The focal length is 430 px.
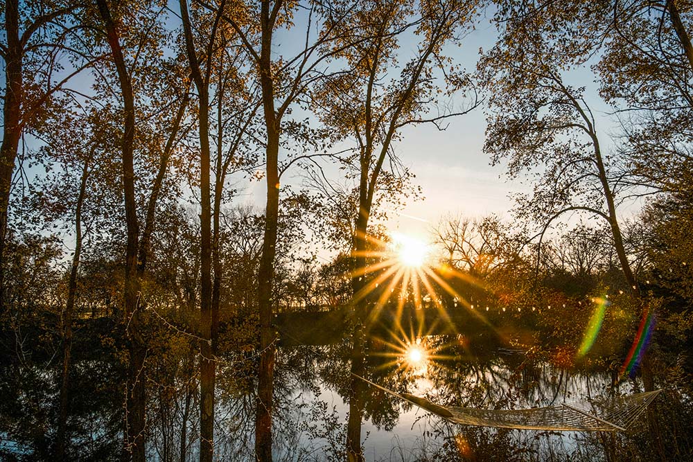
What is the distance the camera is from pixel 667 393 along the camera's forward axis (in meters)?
7.45

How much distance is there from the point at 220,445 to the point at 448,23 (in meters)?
12.5

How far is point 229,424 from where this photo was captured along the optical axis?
42.6 ft

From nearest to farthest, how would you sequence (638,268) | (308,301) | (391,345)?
(638,268), (308,301), (391,345)

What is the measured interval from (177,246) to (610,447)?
35.3ft

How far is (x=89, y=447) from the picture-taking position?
11758 millimetres

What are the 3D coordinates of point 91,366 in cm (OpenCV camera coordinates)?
(-1115, 595, 1897)

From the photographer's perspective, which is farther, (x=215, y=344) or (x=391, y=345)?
(x=391, y=345)

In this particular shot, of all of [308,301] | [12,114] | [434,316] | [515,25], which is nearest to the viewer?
[515,25]

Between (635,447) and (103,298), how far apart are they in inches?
498

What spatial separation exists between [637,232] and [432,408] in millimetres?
15679

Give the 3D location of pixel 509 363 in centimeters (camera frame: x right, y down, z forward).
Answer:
(762, 618, 2022)

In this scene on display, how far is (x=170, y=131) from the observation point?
10.4 metres

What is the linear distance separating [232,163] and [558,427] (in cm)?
918

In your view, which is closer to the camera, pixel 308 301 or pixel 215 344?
pixel 215 344

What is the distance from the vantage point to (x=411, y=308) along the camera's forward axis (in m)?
30.3

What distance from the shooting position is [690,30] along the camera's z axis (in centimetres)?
731

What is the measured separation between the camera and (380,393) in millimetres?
12188

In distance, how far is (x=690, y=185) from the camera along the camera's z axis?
7969 millimetres

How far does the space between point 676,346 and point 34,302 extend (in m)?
18.7

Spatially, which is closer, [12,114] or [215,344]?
[12,114]

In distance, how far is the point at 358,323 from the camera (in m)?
9.75

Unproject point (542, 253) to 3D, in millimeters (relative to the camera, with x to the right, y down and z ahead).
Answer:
(5618, 634, 12391)
